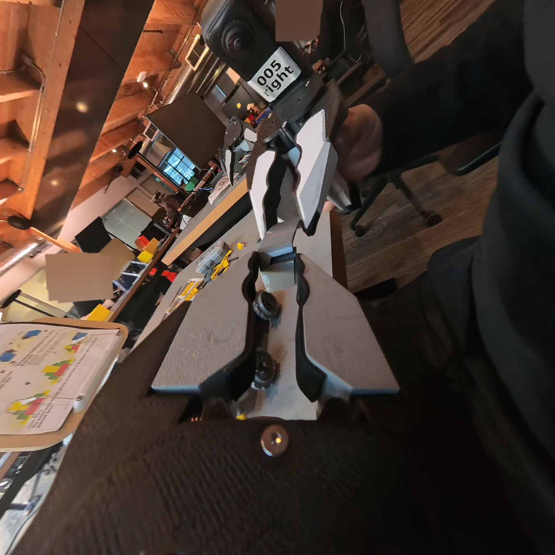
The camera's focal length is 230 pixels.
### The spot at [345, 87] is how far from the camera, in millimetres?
The depth is 1202mm.

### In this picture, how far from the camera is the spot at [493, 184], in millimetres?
The spot at [493, 184] sits about 967mm away.

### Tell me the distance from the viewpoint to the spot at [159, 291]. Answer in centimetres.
Maybe 253cm.

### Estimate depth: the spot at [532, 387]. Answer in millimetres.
Its depth is about 132mm.

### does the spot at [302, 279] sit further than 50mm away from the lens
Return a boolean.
true

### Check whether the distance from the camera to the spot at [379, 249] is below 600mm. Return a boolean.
false

